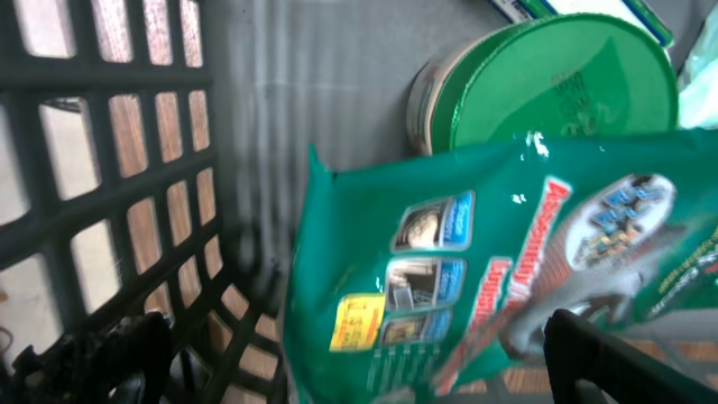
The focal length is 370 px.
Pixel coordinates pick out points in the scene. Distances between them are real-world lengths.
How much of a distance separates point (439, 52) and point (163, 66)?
4.76 inches

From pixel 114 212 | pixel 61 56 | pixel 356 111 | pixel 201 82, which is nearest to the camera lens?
pixel 61 56

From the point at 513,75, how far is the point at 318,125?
0.106m

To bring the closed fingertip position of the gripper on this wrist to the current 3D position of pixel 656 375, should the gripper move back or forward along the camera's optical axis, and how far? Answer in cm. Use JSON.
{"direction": "back", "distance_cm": 3.1}

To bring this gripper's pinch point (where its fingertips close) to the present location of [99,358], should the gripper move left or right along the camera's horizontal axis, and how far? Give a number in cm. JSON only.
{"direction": "left", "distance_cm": 4.9}

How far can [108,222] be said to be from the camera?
0.111m

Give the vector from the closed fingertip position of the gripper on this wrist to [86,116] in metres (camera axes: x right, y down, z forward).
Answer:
(-0.076, -0.058, 0.006)

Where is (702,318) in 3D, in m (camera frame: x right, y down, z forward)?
(0.202, 0.068, 0.212)

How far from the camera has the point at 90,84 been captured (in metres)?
0.101

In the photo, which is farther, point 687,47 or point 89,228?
point 687,47

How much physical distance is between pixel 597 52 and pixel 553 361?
8.4cm

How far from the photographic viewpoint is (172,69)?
0.452 feet

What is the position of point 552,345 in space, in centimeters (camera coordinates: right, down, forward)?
(4.8, 3.5, 9.0)

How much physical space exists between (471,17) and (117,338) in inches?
7.16

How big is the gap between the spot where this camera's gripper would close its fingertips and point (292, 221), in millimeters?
116

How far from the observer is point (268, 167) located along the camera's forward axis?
0.193 m

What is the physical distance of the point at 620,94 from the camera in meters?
0.104

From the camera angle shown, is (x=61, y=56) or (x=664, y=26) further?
(x=664, y=26)

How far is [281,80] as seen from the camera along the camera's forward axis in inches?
7.06

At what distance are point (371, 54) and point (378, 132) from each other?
3.8cm

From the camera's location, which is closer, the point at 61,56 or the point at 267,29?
the point at 61,56

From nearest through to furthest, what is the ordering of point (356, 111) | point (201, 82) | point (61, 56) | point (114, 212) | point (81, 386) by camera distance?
point (81, 386) < point (61, 56) < point (114, 212) < point (201, 82) < point (356, 111)

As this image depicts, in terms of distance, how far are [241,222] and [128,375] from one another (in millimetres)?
126

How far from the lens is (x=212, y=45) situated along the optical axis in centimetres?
16.5

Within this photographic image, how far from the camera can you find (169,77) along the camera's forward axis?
13.7 centimetres

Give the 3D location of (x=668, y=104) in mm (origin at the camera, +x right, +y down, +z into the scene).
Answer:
(90, -29, 105)

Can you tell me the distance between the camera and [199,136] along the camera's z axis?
161mm
